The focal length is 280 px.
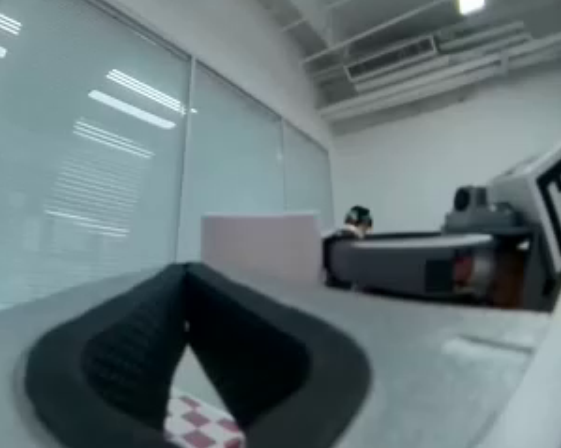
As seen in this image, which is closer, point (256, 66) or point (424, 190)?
point (256, 66)

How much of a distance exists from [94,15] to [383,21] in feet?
10.61

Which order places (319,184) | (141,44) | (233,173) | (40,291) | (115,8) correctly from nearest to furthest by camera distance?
(40,291), (115,8), (141,44), (233,173), (319,184)

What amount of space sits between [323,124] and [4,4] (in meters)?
3.62

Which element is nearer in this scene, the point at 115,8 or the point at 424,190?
the point at 115,8

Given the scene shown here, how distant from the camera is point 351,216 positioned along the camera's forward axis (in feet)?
8.77

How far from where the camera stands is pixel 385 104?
3.47 meters

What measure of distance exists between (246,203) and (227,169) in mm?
307

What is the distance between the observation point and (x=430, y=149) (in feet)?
11.85

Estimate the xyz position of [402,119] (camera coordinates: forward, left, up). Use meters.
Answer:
(3.762, -1.688, 1.275)

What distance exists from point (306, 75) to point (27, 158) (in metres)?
3.39

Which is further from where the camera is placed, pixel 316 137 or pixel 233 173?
pixel 316 137

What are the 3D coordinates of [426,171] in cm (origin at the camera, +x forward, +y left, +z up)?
(361.1, -182.4, 54.4)

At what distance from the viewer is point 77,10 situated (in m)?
0.86

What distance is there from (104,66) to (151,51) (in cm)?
38.8

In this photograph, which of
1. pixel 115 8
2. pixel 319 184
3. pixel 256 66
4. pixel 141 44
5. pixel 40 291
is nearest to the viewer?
pixel 40 291

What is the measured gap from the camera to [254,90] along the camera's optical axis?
227.7cm

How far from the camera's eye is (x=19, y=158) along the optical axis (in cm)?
74.3

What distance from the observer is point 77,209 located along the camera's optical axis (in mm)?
993

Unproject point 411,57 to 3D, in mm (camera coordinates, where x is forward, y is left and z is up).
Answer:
(3016, -1652, 1754)

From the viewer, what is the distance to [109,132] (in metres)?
1.11

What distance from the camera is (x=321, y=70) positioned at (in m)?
3.64

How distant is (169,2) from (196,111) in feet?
2.69
